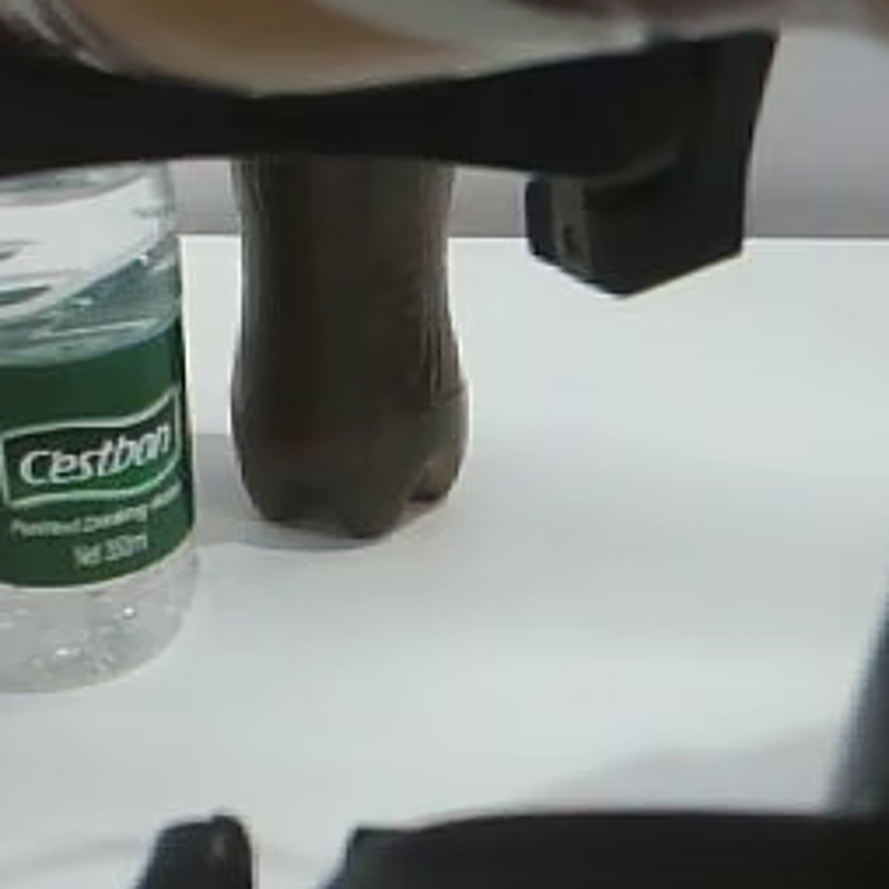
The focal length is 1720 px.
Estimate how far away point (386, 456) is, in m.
0.42
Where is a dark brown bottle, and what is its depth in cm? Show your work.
Position in the image: (348, 362)
Edges: (239, 348), (456, 348)
Size in pixels = 456 − 239 = 217 px
Actual size ≈ 5.3 cm
Depth = focal length × actual size / size in pixels = 1720 × 5.3 / 217 = 42.0 cm
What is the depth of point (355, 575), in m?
0.41
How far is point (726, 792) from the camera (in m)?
0.34
